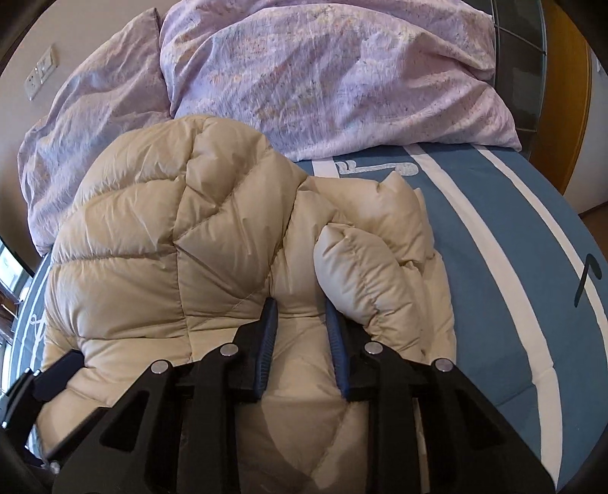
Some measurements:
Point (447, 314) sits 104 millimeters from the camera.
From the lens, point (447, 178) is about 232 millimeters away.
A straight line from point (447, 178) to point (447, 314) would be 197 millimeters long.
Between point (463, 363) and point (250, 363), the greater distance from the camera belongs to point (463, 363).
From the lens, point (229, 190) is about 111 millimeters away.
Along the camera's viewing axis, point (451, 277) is 155 millimeters out.
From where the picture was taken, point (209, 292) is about 104 millimeters away.
